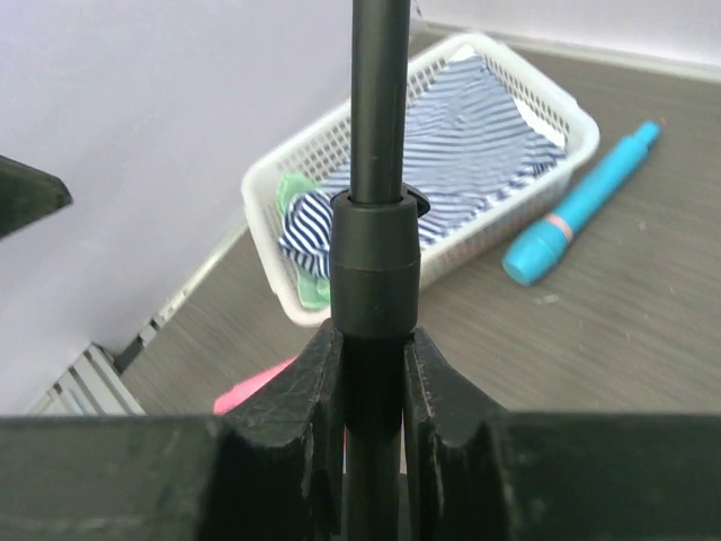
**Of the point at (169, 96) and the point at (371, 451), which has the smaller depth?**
the point at (371, 451)

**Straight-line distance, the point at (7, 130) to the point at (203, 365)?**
341 mm

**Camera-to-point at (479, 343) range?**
490 mm

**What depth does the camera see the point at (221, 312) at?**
660 mm

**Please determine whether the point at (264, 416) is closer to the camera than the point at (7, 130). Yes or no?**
yes

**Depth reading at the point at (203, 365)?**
626 mm

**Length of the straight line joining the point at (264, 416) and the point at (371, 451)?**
56 mm

